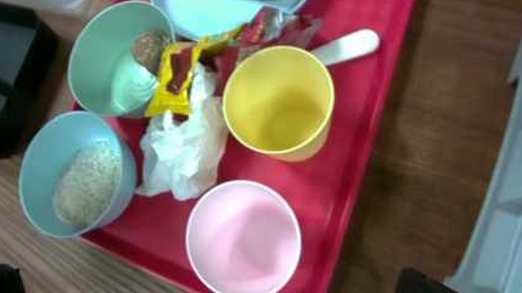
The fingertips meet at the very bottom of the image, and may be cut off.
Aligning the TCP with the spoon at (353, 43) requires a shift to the right.
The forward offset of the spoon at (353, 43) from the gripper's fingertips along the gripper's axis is 27 centimetres.
